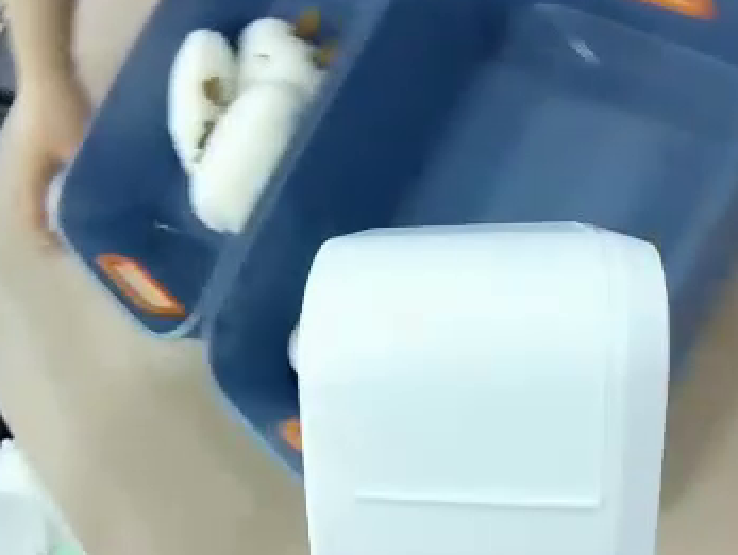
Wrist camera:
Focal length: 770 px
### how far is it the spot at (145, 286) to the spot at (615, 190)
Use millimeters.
294 mm

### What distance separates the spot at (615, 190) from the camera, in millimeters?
374 mm

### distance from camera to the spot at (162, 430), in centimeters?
54.1 cm

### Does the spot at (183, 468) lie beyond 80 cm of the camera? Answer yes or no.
No

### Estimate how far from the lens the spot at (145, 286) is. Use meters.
0.486 m

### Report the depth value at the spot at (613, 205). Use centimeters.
37.3 cm

